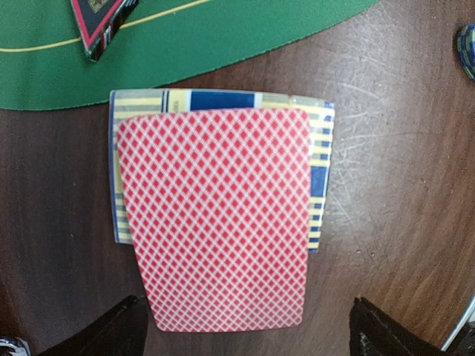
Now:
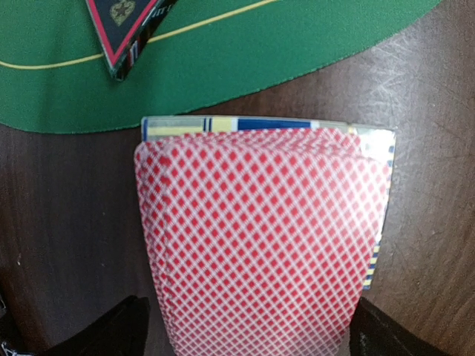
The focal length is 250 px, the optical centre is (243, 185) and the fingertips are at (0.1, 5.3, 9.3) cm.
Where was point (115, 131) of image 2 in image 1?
[87, 107]
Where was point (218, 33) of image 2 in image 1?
[181, 21]
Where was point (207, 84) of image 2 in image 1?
[169, 64]
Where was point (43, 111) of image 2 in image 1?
[22, 90]
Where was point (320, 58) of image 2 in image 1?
[270, 42]
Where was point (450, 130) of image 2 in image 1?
[397, 108]
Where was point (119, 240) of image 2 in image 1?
[87, 209]
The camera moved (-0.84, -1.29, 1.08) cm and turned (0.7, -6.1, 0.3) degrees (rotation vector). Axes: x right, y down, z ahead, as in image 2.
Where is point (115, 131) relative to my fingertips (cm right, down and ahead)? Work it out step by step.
Match in image 1: (87, 107)
Lens distortion: too large to triangulate
Depth ≈ 10.2 cm
Right of the camera ≈ -5.9 cm
Down from the camera ≈ -2.5 cm
From the fingertips = (right, down, depth) - fingertips = (-5.9, -2.5, 10.2) - (0.1, 5.3, 9.3) = (-6.0, -7.8, 0.9) cm
If I closed now, would that point be between the fingertips? no
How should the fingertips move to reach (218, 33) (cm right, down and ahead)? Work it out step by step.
Match in image 1: (181, 21)
Lens distortion: too large to triangulate
Depth ≈ 8.9 cm
Right of the camera ≈ -1.0 cm
Down from the camera ≈ -6.2 cm
From the fingertips = (right, down, depth) - fingertips = (-1.0, -6.2, 8.9) - (0.1, 5.3, 9.3) = (-1.1, -11.5, -0.4) cm
If I closed now, would that point be between the fingertips? no
